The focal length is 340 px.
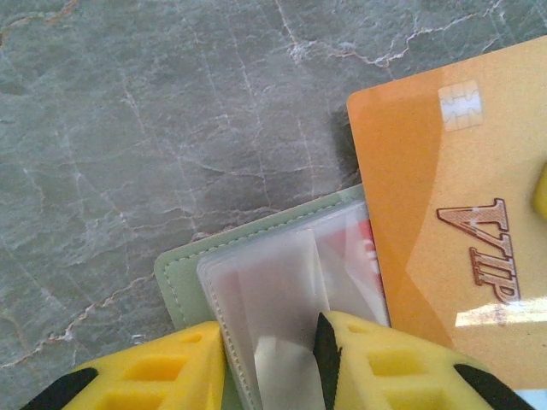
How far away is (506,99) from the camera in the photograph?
8.0cm

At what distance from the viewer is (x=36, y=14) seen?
0.095 meters

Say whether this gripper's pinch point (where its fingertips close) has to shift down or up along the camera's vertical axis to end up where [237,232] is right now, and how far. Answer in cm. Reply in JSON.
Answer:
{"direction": "up", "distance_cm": 2.7}

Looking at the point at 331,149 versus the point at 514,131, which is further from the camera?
the point at 331,149

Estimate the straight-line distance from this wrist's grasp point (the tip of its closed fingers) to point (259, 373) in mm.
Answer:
13

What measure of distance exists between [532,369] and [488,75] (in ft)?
0.252

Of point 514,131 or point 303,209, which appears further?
point 303,209

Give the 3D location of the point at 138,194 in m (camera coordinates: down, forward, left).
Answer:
(-0.003, 0.098, 0.039)

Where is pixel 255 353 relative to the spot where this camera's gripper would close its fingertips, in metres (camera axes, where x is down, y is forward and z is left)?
(0.006, 0.000, 0.005)

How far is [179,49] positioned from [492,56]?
0.082 metres

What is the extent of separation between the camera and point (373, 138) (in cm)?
9.0

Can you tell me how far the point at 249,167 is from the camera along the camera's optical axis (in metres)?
0.100

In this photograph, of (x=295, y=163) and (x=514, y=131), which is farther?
(x=295, y=163)

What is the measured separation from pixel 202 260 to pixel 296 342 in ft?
0.116

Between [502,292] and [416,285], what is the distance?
21 mm

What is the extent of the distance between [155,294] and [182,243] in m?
0.017

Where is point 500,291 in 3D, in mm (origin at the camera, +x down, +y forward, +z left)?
(22, 86, -60)

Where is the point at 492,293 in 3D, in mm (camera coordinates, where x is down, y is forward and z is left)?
(23, 86, -58)

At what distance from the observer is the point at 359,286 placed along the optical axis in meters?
0.096

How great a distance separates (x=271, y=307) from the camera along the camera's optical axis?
0.094 metres

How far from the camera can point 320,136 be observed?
10.1 centimetres

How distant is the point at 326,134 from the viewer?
0.101m

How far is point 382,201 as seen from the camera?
0.092 m

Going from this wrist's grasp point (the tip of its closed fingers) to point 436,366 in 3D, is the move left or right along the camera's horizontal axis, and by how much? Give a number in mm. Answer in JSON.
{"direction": "right", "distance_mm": 30}
